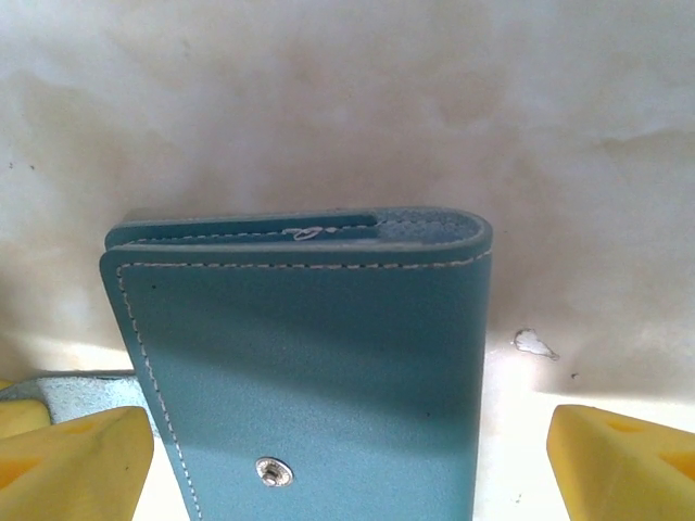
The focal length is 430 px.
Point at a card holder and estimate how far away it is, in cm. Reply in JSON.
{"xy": [305, 346], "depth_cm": 7.7}
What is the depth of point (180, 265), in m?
0.076
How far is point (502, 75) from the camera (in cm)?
7.4
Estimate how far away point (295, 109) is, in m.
0.080
